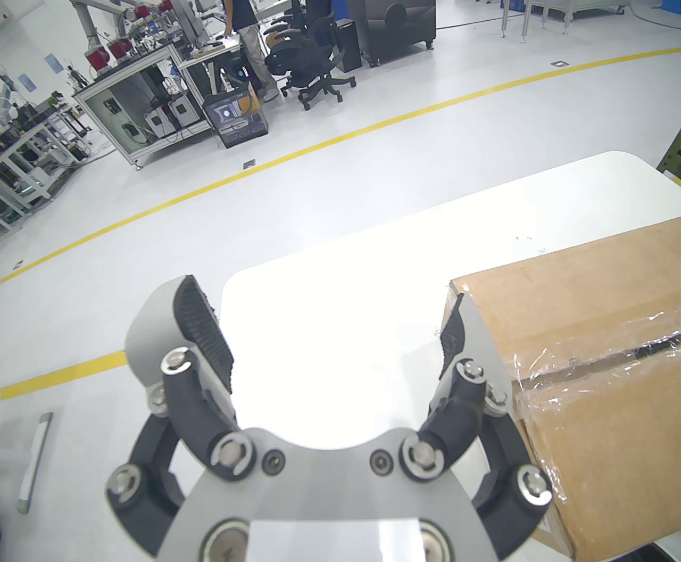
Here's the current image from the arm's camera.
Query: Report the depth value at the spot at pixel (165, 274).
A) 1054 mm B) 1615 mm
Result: B) 1615 mm
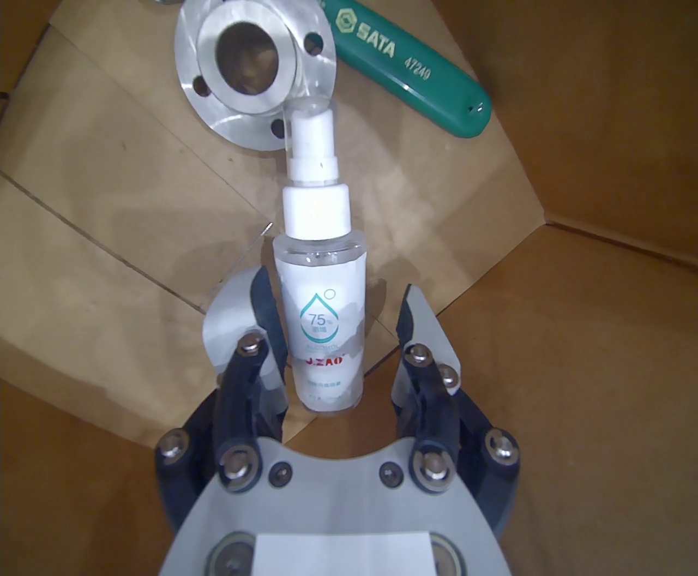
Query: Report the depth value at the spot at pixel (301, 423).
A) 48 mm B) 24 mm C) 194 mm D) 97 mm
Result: C) 194 mm
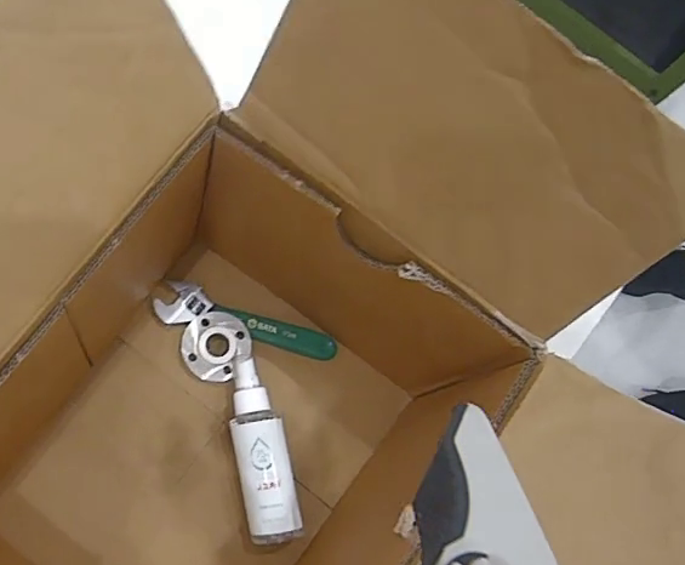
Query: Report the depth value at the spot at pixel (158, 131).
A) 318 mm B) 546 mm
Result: A) 318 mm
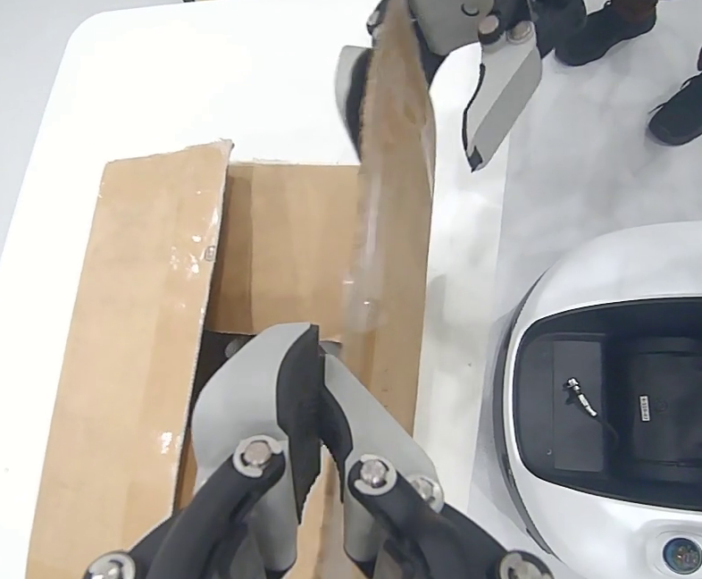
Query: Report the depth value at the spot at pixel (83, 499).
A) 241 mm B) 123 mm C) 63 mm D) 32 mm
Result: A) 241 mm
